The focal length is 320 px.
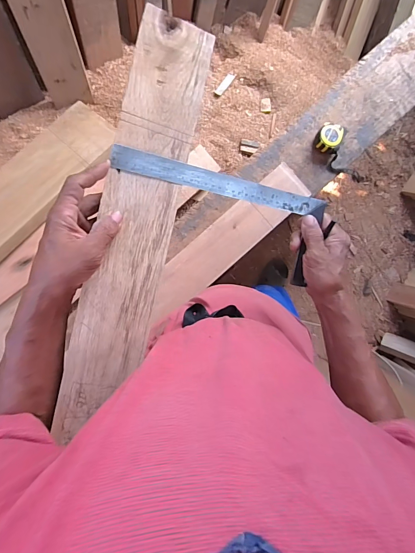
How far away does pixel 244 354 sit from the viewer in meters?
0.383

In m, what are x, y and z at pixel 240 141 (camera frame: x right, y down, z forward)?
(0.103, -0.421, 0.971)

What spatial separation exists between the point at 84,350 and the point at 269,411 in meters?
0.229

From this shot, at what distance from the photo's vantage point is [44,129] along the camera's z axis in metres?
0.900

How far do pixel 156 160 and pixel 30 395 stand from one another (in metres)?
0.310

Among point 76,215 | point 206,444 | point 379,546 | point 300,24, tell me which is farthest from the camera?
point 300,24

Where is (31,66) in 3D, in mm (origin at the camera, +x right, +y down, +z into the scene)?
(-439, -532, 796)

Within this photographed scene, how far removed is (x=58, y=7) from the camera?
0.689 m

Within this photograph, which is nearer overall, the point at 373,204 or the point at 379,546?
the point at 379,546

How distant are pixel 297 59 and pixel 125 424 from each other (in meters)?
1.329

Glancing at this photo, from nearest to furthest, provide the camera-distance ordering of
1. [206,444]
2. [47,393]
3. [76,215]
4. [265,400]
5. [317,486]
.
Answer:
[317,486] → [206,444] → [265,400] → [76,215] → [47,393]

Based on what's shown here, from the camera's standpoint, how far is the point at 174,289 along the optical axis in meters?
0.775

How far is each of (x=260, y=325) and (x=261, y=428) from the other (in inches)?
7.15

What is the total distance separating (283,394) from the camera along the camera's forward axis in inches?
12.94

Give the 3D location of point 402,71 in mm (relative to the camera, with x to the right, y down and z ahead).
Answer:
(525, -554, 811)

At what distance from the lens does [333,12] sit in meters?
1.144

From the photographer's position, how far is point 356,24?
3.821ft

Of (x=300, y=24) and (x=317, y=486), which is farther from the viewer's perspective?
(x=300, y=24)

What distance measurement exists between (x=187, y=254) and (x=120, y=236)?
372mm

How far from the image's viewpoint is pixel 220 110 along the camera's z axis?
98.3cm

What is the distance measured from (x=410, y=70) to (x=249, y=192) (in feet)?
2.486

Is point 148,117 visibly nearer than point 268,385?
No

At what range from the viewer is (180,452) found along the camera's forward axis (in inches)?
10.12
